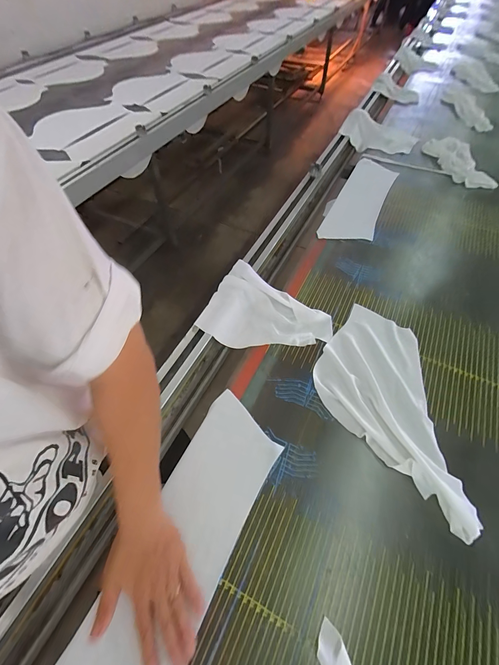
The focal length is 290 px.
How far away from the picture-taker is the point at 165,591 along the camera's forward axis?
1.233 feet

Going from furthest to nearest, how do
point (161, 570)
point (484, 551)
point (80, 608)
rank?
point (80, 608) > point (484, 551) > point (161, 570)

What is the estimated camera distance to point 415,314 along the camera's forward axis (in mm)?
654

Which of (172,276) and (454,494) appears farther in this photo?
(172,276)

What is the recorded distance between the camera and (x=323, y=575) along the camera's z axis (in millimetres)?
406

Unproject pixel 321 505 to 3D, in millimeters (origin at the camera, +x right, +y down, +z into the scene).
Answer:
(115, 274, 454)

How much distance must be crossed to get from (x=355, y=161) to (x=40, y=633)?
4.937ft

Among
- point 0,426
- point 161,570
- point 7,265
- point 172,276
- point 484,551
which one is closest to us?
point 7,265

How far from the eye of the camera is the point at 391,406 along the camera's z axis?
1.763 feet

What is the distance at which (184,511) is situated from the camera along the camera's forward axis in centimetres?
47.3

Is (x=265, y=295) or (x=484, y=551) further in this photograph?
(x=265, y=295)

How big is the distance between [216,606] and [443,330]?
0.656 m

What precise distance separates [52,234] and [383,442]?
21.43 inches

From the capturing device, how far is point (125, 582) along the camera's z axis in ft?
1.243

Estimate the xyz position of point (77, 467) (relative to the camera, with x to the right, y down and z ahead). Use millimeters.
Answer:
(-197, 155, 329)

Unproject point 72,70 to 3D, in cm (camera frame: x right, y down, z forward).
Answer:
(-118.1, -175.5, 191.5)

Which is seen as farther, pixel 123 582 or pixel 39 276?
pixel 123 582

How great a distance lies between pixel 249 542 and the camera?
1.409 ft

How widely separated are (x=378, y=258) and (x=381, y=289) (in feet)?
0.474

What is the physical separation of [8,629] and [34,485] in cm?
29.1

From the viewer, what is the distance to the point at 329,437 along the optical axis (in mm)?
513

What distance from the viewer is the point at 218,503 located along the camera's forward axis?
476 millimetres

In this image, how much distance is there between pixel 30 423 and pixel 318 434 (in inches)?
16.85
